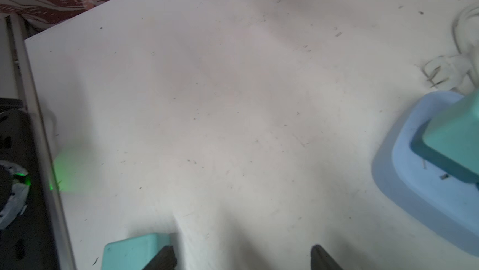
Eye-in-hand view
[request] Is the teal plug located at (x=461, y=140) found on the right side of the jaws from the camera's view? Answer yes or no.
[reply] yes
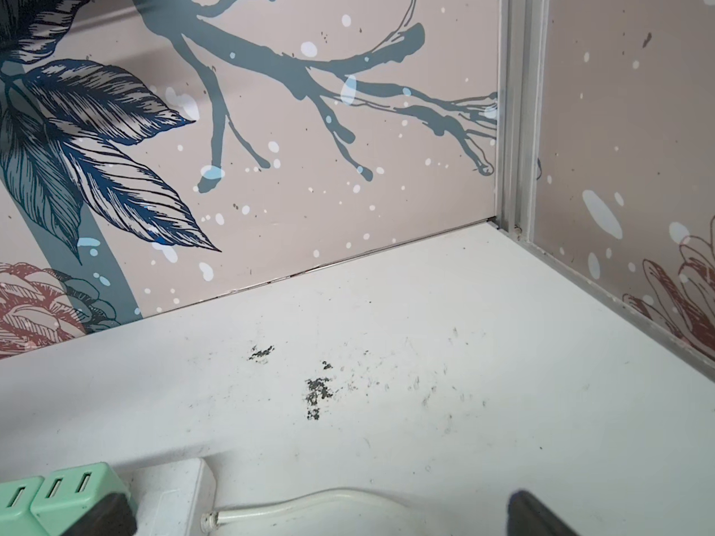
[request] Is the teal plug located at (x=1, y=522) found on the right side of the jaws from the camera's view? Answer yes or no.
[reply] no
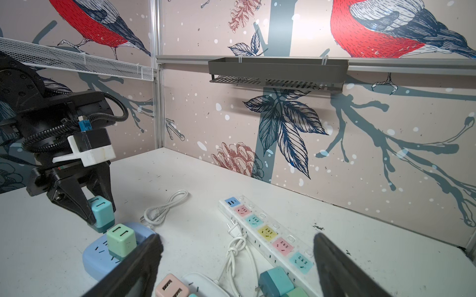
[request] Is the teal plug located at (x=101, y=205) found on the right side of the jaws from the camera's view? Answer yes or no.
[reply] no
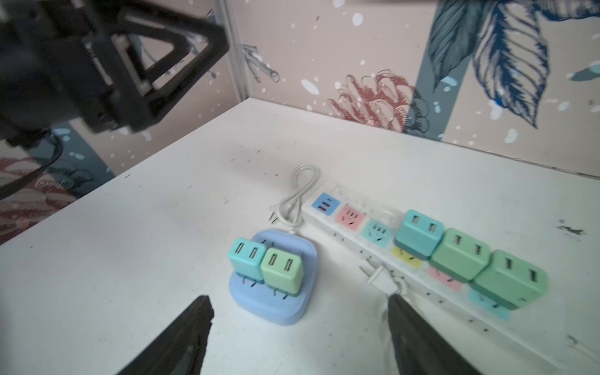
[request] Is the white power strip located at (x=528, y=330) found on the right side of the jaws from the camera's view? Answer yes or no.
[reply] yes
